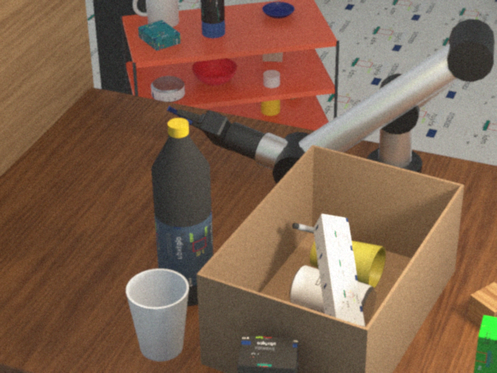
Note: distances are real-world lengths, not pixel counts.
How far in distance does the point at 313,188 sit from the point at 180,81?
1.101 meters

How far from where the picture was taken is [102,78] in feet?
11.907

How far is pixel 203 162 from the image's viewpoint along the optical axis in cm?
174.3

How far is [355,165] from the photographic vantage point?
1898mm

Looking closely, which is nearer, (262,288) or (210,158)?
(262,288)

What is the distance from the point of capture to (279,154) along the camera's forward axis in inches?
81.35

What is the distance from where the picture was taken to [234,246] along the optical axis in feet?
5.676

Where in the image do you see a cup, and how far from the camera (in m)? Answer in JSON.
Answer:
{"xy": [159, 322], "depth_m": 1.693}

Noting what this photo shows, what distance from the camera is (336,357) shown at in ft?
5.245

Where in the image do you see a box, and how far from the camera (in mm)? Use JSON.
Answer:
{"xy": [338, 270], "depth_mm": 1768}

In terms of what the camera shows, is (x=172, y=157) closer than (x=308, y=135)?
Yes

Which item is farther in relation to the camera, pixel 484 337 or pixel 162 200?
pixel 162 200

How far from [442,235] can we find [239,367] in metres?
0.408

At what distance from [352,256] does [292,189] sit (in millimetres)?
161

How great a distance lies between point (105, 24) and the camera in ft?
11.529

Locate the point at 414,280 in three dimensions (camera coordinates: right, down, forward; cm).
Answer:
(24.0, 13.5, 169.6)

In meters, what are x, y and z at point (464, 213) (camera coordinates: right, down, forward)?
(0.378, 0.047, 2.049)

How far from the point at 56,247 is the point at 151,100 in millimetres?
505

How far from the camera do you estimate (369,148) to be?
7.302 feet
